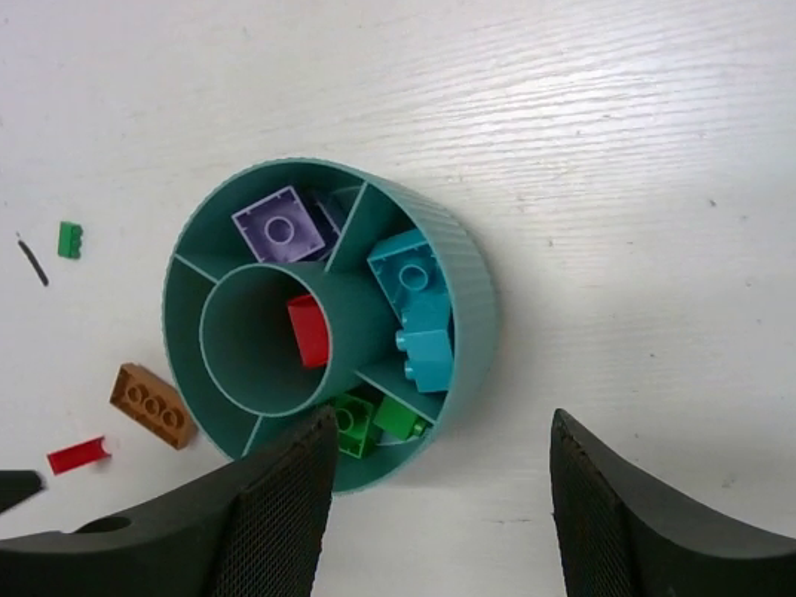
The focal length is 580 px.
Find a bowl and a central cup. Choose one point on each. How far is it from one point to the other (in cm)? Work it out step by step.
Bowl: at (474, 311), depth ≈ 25.5 cm
Central cup: at (251, 351), depth ≈ 26.0 cm
Offset across the image ≈ 10.1 cm
Depth offset = 26.0 − 25.5 = 0.5 cm
Total distance = √(offset across the image² + depth offset²) = √(10.1² + 0.5²) = 10.1 cm
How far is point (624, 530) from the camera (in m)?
0.079
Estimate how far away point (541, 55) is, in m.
0.297
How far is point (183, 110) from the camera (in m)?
0.362
